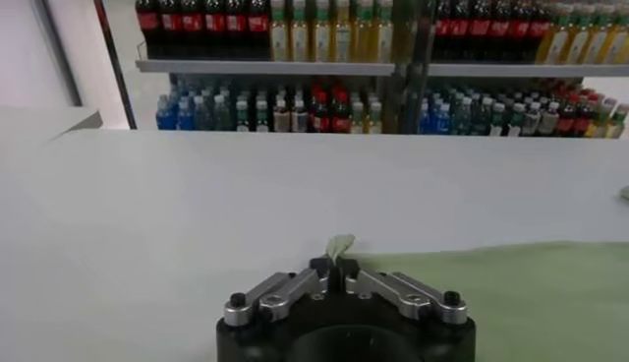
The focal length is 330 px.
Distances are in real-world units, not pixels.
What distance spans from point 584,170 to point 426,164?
17.5cm

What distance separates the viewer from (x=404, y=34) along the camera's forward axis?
1.056 metres

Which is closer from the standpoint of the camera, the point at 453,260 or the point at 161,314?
the point at 161,314

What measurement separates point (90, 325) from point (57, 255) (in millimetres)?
75

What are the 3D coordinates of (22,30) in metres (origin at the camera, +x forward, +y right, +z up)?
(1.559, -1.414, 0.754)

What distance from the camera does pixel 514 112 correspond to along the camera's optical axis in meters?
1.230

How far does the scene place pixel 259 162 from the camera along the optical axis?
13.63 inches

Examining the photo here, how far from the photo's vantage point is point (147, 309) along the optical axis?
0.194 meters

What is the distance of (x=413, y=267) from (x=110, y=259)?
21.4 centimetres

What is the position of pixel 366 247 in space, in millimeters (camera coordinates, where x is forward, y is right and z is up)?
(246, 39, -46)

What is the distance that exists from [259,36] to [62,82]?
1306 mm

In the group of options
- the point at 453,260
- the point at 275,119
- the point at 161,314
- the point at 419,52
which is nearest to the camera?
the point at 161,314

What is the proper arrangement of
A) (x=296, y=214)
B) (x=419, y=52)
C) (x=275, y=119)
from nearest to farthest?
(x=296, y=214) → (x=419, y=52) → (x=275, y=119)

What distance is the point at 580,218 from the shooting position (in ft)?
0.932

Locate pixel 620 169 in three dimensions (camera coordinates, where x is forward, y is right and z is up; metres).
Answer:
(0.358, 0.340, 0.018)

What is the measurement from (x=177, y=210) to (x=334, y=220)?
0.134 m

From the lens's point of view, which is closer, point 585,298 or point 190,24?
point 585,298

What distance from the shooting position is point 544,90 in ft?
4.416

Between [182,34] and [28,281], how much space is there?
3.497ft

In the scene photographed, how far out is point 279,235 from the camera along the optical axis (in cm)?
25.3

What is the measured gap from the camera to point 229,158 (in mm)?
352

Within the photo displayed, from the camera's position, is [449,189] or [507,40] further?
[507,40]

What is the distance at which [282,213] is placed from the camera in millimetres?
275
